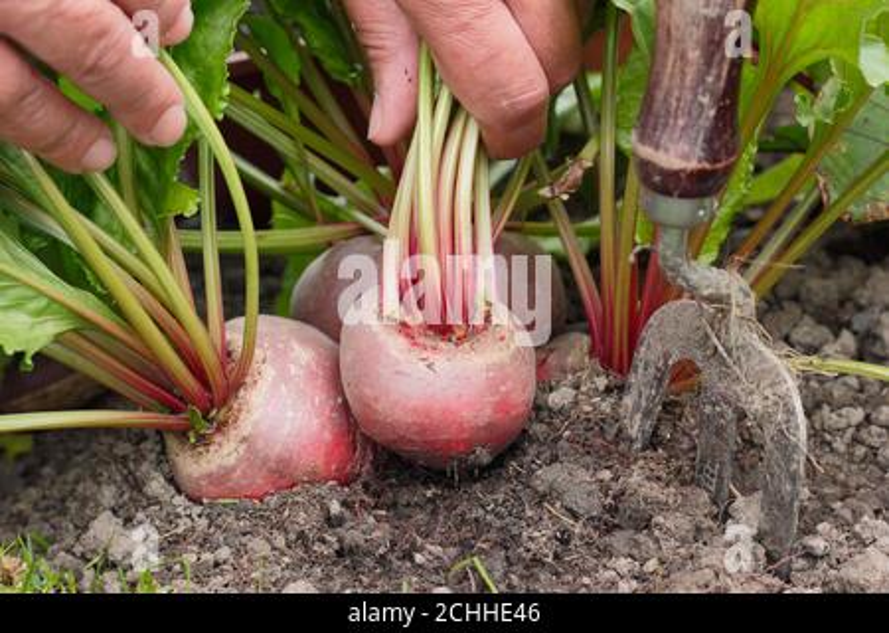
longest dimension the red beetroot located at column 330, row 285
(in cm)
Roughly 10.1 cm
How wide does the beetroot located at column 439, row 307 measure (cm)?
Roughly 6.6 cm
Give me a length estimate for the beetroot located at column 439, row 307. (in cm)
Roughly 14.2 cm
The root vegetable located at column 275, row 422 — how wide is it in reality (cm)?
Roughly 6.9 cm
